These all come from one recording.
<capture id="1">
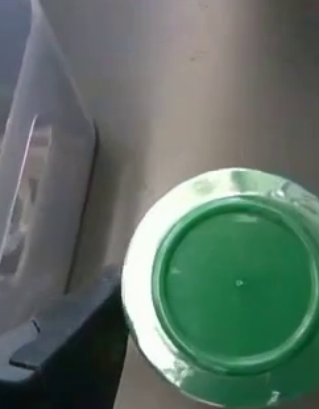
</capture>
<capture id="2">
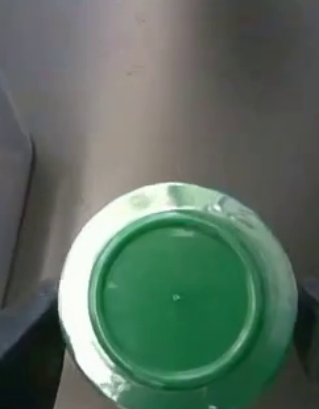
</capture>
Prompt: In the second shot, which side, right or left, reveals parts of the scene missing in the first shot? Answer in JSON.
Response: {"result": "right"}

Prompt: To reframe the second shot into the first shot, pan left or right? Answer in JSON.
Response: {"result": "left"}

